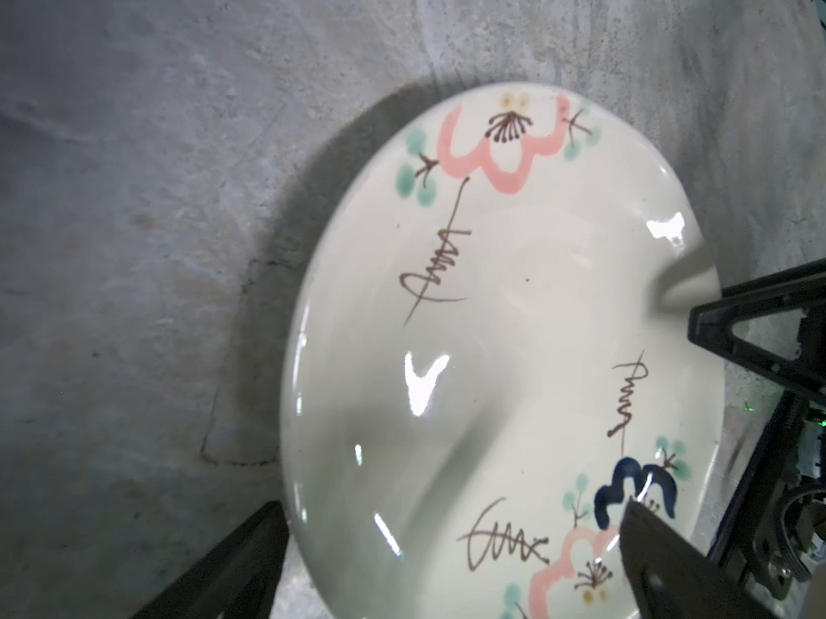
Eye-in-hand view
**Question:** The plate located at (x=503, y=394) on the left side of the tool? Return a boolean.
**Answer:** false

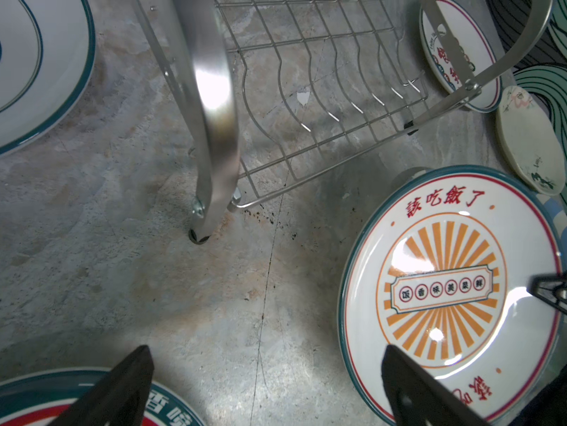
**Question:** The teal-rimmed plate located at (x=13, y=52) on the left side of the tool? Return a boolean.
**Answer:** true

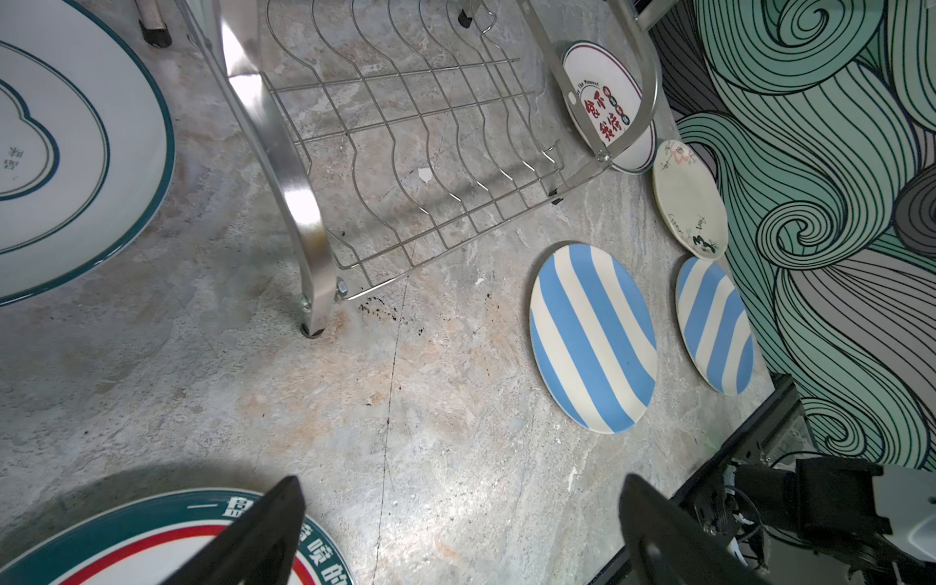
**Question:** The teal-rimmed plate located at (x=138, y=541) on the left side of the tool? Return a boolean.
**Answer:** true

